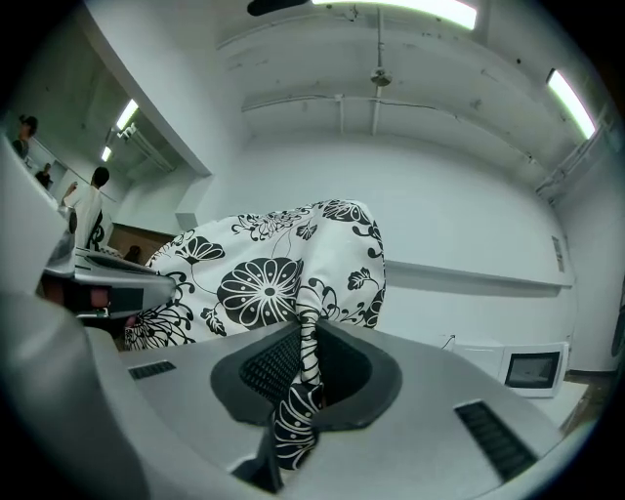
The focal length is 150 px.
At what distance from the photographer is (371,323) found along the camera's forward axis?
0.124 metres

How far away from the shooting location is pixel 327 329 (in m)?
0.089

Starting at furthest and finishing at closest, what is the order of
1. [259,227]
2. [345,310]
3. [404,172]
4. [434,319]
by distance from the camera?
[404,172]
[434,319]
[259,227]
[345,310]

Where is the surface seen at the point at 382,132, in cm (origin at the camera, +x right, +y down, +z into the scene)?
(82.5, -139.0, 139.3)

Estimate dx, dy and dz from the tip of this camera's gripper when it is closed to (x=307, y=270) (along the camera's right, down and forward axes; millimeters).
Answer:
(2, -36, 10)

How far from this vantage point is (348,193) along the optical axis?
1.242 metres

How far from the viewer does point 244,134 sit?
1.593 meters

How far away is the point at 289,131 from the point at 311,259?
2.195 meters

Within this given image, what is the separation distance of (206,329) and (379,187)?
4.764 ft

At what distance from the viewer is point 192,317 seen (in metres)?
0.111

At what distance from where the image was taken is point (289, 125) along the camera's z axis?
5.107 ft

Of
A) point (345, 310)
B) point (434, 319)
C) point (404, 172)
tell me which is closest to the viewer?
point (345, 310)

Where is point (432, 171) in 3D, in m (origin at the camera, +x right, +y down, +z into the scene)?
(1.236, -0.804, 1.180)

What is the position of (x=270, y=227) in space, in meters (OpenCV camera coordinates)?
(-0.048, -0.025, 0.164)

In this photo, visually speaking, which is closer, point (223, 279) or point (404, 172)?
point (223, 279)

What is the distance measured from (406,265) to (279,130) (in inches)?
84.75

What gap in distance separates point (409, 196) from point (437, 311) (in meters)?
0.989

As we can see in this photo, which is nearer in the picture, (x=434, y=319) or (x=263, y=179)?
(x=434, y=319)

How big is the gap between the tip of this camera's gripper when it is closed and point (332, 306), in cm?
2.4

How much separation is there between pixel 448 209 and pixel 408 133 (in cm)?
104.0

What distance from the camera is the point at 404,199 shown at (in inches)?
44.89

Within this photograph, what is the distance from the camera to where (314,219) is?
15.4 cm

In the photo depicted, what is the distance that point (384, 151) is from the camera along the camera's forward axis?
132.3cm

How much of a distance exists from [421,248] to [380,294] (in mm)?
1179

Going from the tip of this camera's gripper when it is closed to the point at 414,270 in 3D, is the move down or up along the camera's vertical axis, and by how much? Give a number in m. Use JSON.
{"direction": "down", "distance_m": 0.121}

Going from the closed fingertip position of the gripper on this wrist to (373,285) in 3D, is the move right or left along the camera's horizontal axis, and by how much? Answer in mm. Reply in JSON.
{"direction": "right", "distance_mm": 63}

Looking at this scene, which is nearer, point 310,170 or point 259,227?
point 259,227
